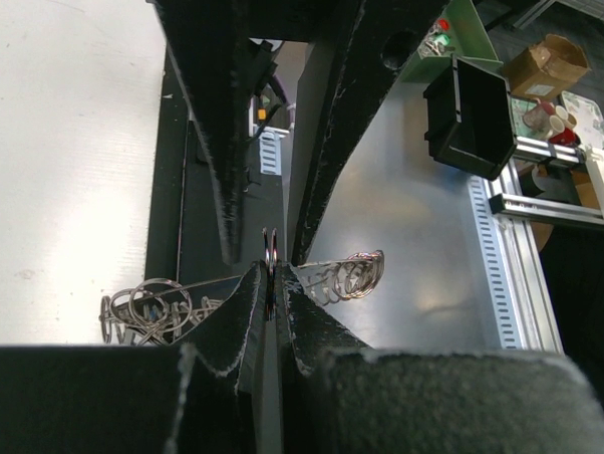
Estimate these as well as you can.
**Check which of the black bin and the cardboard box is farther from the camera. Use a full sentence.**
Out of the black bin and the cardboard box, the one further from the camera is the cardboard box.

**how wide would u say the black bin is
(in cm) Use a full sentence.**
In reality, the black bin is 15 centimetres wide.

